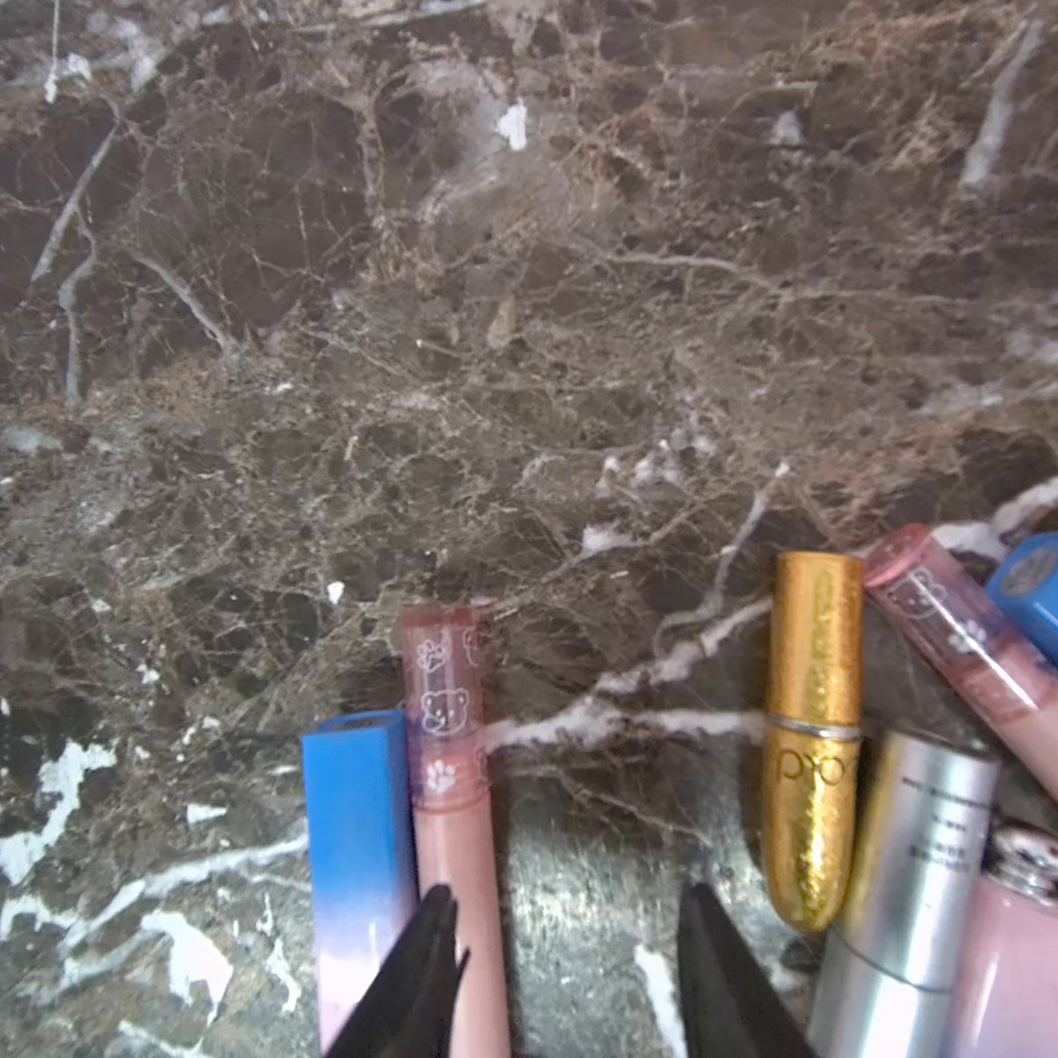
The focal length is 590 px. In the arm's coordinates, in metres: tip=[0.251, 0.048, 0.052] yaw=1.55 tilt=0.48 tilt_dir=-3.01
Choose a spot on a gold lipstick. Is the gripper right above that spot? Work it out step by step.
Gold lipstick: pixel (808, 780)
Going straight down, the gripper lands at: (583, 760)
Gap right in the image: about 0.048 m
Gap up in the image: about 0.003 m
Image right, in the arm's axes = (cos(yaw), sin(yaw)) = (cos(1.55), sin(1.55)) = (0.021, 1.000)
Image up, in the arm's axes = (-sin(yaw), cos(yaw)) = (-1.000, 0.021)
Move = gap right * image right + gap up * image up = 0.048 * (0.021, 1.000) + 0.003 * (-1.000, 0.021) = (-0.002, 0.048) m
Target = tip + move = (0.251, 0.048) + (-0.002, 0.048) = (0.249, 0.096) m
Length of the move = sqrt((-0.002)^2 + 0.048^2) = 0.048 m
Lined up (within 0.02 m)? 0.048 >= 0.02, so no
